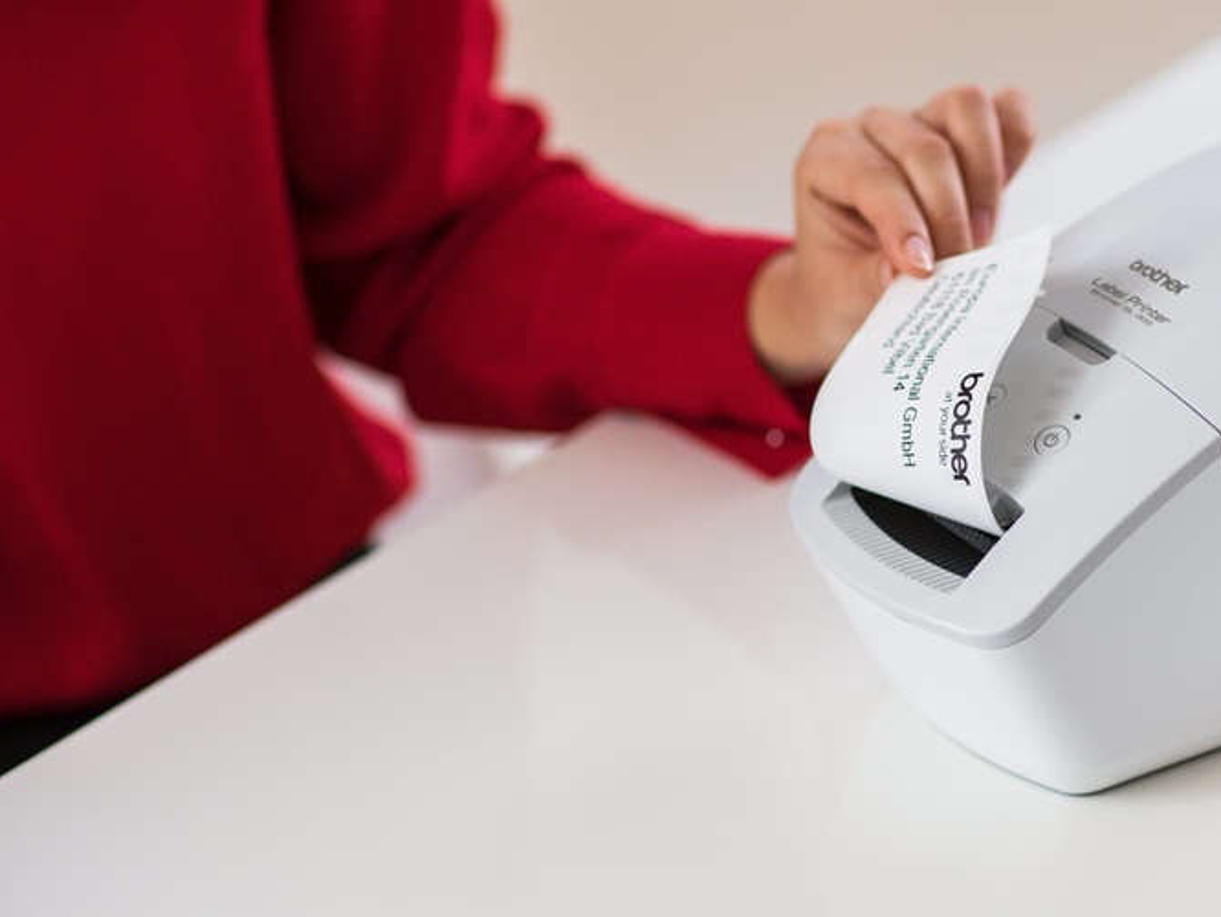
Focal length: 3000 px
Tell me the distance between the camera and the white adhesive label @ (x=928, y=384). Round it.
about 85 centimetres
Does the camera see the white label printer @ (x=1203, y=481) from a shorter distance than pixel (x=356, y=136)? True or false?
true
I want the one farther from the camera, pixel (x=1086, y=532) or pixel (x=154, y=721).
pixel (x=154, y=721)
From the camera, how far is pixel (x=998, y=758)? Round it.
about 88 centimetres
